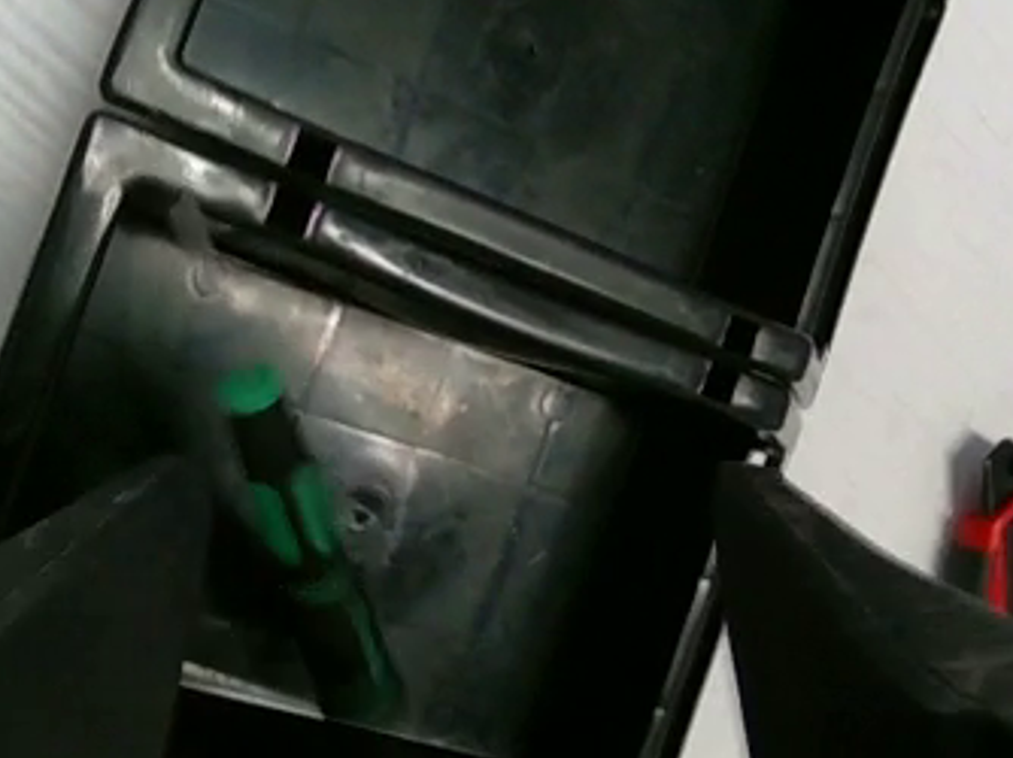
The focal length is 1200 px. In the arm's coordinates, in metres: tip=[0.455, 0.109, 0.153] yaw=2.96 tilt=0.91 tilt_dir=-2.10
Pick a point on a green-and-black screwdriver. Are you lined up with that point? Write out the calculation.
Green-and-black screwdriver: at (295, 529)
Where the gripper would land, going straight down: (290, 424)
Error right in the picture ≈ 0.001 m
Error up in the picture ≈ -0.020 m
Picture right, in the arm's axes = (cos(yaw), sin(yaw)) = (cos(2.96), sin(2.96)) = (-0.984, 0.181)
Picture up, in the arm's axes = (-sin(yaw), cos(yaw)) = (-0.181, -0.984)
Move = error right × picture right + error up × picture up = 0.001 × (-0.984, 0.181) + (-0.020) × (-0.181, -0.984) = (0.003, 0.020) m
New position = tip + move = (0.455, 0.109) + (0.003, 0.020) = (0.458, 0.129) m
Distance to move = √(0.003² + 0.020²) = 0.02022 m
Lined up (within 0.02 m)? 0.02022 ≥ 0.02, so no
